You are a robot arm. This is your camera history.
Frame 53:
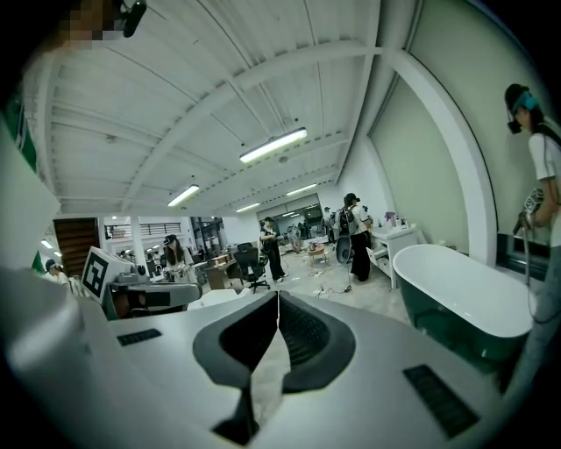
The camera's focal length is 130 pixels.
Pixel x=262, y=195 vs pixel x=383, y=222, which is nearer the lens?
Pixel x=383, y=222.
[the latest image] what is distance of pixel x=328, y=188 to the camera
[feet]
14.9 feet.
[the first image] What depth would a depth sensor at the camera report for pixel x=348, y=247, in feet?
6.9 feet.
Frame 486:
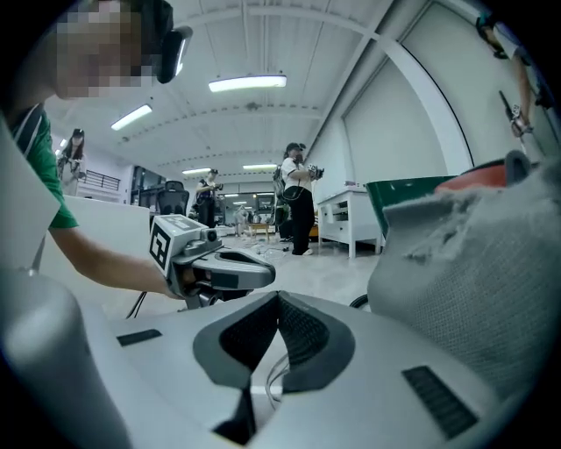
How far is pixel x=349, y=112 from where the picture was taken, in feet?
6.2 feet.
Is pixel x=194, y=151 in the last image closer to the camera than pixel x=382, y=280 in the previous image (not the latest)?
No.
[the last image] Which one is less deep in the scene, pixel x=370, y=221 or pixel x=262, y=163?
Pixel x=370, y=221.
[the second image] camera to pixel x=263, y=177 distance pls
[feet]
16.4 feet.
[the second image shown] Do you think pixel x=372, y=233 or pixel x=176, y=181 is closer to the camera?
Pixel x=372, y=233.
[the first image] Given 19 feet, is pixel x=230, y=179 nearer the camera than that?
Yes.
